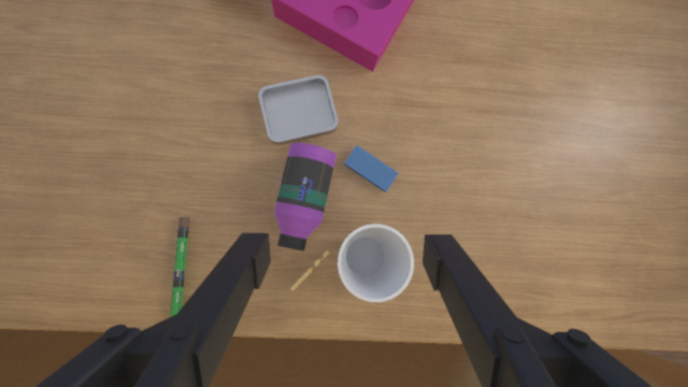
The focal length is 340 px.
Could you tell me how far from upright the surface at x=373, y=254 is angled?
90 deg
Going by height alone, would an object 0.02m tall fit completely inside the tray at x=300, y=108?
no
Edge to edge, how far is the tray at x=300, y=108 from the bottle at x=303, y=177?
0.01m
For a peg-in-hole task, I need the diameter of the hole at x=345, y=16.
0.03m
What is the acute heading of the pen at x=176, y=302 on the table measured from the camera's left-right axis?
88 deg
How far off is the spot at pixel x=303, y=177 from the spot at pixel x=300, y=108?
0.11m
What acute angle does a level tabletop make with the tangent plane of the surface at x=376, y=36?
0 deg
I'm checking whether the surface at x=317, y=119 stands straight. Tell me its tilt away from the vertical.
90 deg
